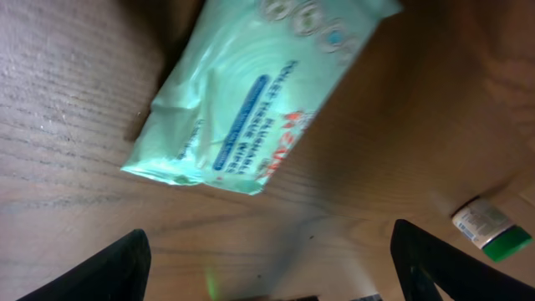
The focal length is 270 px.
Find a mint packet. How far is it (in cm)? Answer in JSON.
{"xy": [273, 49], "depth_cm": 10.4}
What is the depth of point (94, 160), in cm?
13.8
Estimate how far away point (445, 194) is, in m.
0.386
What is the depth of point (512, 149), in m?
0.374
